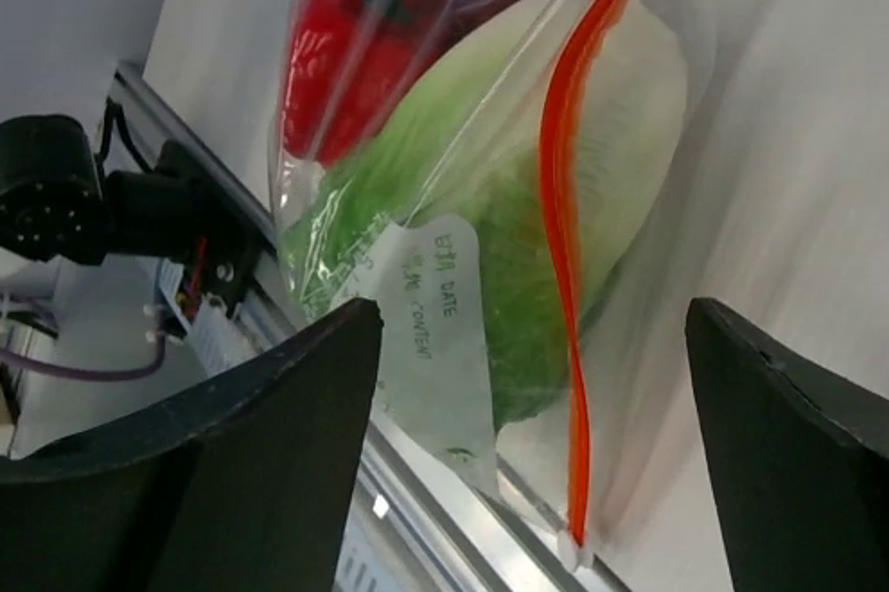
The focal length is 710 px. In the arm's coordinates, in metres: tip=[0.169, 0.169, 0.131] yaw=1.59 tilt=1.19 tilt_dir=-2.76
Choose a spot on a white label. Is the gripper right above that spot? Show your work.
White label: at (419, 271)
Spot straight below the gripper: (774, 325)
Gap right in the picture ≈ -0.068 m
Gap up in the picture ≈ 0.014 m
Picture right, in the arm's axes = (cos(yaw), sin(yaw)) = (cos(1.59), sin(1.59)) = (-0.019, 1.000)
Picture up, in the arm's axes = (-sin(yaw), cos(yaw)) = (-1.000, -0.019)
Move = gap right × picture right + gap up × picture up = -0.068 × (-0.019, 1.000) + 0.014 × (-1.000, -0.019) = (-0.013, -0.068) m
Target = tip + move = (0.169, 0.169) + (-0.013, -0.068) = (0.156, 0.101) m
Distance to move = √((-0.013)² + (-0.068)²) = 0.069 m
Lined up (within 0.02 m)? 0.069 ≥ 0.02, so no
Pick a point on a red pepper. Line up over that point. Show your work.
Red pepper: at (343, 92)
Spot straight below the gripper: (774, 325)
Gap right in the picture ≈ -0.123 m
Gap up in the picture ≈ 0.086 m
Picture right, in the arm's axes = (cos(yaw), sin(yaw)) = (cos(1.59), sin(1.59)) = (-0.019, 1.000)
Picture up, in the arm's axes = (-sin(yaw), cos(yaw)) = (-1.000, -0.019)
Move = gap right × picture right + gap up × picture up = -0.123 × (-0.019, 1.000) + 0.086 × (-1.000, -0.019) = (-0.084, -0.125) m
Target = tip + move = (0.169, 0.169) + (-0.084, -0.125) = (0.085, 0.044) m
Distance to move = √((-0.084)² + (-0.125)²) = 0.151 m
Lined up before the move (within 0.02 m)? 0.151 ≥ 0.02, so no
